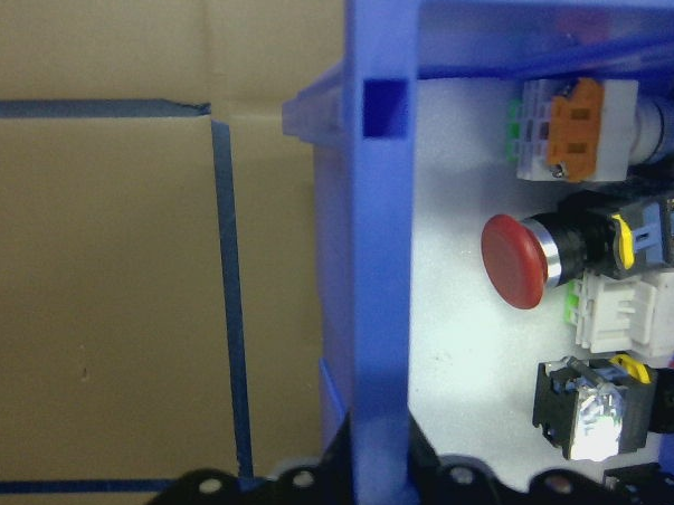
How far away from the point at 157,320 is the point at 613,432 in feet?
0.82

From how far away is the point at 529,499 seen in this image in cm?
10.7

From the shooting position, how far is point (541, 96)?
19.0cm

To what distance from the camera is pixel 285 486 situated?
0.11 metres

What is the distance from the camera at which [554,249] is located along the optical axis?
19.2 centimetres

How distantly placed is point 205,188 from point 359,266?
0.23m

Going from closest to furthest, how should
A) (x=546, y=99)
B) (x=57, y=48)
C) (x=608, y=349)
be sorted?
(x=546, y=99), (x=608, y=349), (x=57, y=48)

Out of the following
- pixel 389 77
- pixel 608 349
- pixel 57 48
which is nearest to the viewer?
pixel 389 77

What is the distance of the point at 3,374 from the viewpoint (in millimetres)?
322

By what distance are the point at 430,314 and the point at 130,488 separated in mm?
248

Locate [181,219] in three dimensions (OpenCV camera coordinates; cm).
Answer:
(-9.1, -1.9, 30.2)

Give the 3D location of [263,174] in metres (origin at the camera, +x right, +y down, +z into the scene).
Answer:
(-0.042, -0.045, 0.297)

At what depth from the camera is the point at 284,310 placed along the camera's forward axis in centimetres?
31.7

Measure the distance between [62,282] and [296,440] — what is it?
17.5cm

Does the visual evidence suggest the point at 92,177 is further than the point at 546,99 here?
Yes

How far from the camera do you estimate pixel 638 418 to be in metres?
0.22

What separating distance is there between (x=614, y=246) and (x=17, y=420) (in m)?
0.35

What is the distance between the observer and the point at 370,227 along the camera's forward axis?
90mm

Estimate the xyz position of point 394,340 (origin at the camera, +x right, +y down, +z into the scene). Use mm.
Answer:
(11, 16, 97)

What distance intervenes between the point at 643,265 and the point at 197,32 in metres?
0.24

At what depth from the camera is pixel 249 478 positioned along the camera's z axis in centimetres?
34.3

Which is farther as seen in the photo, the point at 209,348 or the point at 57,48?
the point at 209,348
